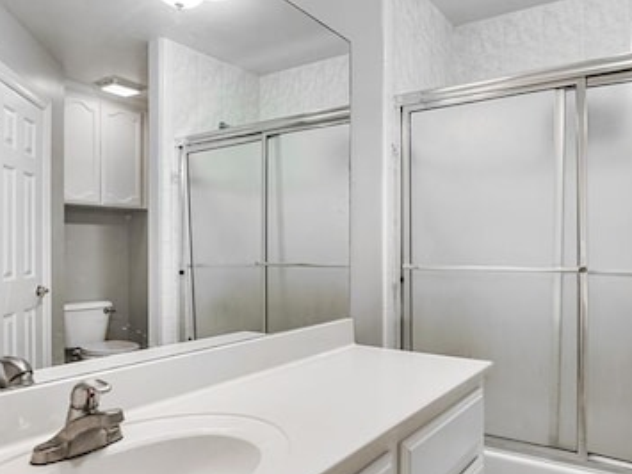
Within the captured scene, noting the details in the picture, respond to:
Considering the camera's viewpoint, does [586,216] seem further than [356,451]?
Yes

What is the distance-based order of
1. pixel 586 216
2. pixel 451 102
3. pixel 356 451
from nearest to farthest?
pixel 356 451, pixel 586 216, pixel 451 102

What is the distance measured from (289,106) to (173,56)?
0.50 m

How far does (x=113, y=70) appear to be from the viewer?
1.19 m

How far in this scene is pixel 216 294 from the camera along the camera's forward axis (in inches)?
55.9

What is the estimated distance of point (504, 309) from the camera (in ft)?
6.32

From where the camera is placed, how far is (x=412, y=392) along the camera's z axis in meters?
1.15

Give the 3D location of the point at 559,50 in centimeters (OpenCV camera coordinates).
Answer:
(133, -100, 247)

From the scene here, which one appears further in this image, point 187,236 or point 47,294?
point 187,236

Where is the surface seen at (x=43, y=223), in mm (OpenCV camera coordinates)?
(-565, -26, 1056)

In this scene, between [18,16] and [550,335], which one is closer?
[18,16]

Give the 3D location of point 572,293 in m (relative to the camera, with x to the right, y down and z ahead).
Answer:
(1.01, 0.22, 1.77)

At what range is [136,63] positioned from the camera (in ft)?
4.04

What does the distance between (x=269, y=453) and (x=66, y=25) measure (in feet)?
3.27

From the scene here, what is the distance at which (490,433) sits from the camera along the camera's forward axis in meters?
1.94

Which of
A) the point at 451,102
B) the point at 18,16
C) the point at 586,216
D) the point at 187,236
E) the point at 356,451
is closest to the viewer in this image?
the point at 356,451

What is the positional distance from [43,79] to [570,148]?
173 cm

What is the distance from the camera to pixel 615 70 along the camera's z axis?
168 cm

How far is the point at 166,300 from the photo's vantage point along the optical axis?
129 cm

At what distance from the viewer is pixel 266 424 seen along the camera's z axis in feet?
3.28

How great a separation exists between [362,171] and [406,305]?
66 centimetres

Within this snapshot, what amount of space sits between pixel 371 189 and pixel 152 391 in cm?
126

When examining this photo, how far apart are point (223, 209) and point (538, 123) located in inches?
51.4
